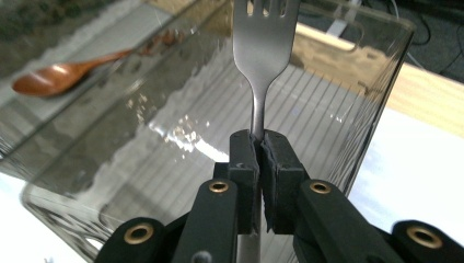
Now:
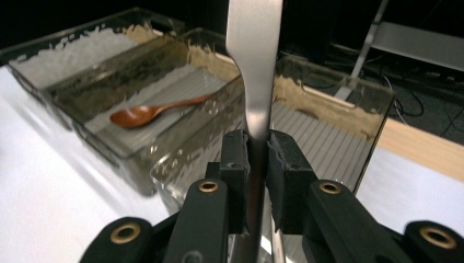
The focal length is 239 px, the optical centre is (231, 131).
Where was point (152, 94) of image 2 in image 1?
[80, 44]
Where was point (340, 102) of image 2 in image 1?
[335, 43]
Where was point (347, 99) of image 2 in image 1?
[341, 36]
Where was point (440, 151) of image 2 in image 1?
[461, 103]
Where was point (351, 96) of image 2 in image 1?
[347, 32]
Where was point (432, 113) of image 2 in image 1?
[440, 40]
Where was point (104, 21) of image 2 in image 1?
out of view
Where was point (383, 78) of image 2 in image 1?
[389, 1]
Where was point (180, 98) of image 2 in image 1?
[118, 47]
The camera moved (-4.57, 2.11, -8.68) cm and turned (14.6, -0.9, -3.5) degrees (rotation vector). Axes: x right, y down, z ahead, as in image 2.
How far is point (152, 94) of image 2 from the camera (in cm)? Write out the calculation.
In image 1: (80, 44)
Lens distortion: small
With the camera's turn undone = (80, 44) rotated by (-14.6, 0.9, 3.5) degrees = (97, 101)
Shift in x = 97 - 152 = -55 px
Pixels from centre = 97 - 231 = -134 px
Depth = (focal length * move right - pixels from centre * move ahead) / shift = (239 * (-4.57) - (-134) * (-8.68)) / (-55) = (-1092.23 - 1163.12) / (-55) = -2255.35 / (-55) = 41.0 cm
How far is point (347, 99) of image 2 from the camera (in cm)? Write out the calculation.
In image 1: (341, 36)
Lens distortion: small
With the camera's turn undone = (341, 36) rotated by (-14.6, 0.9, 3.5) degrees = (342, 107)
Shift in y = 107 - 99 = 8 px, too small to triangulate
Estimated depth ~ 33.0 cm
